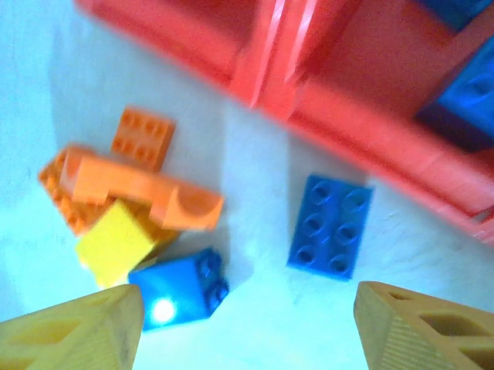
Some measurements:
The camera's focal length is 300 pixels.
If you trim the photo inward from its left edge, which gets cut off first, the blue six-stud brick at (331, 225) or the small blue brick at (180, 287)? The small blue brick.
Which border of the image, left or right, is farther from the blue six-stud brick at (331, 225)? Left.
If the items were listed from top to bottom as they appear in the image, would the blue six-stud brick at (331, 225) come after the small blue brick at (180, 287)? No.
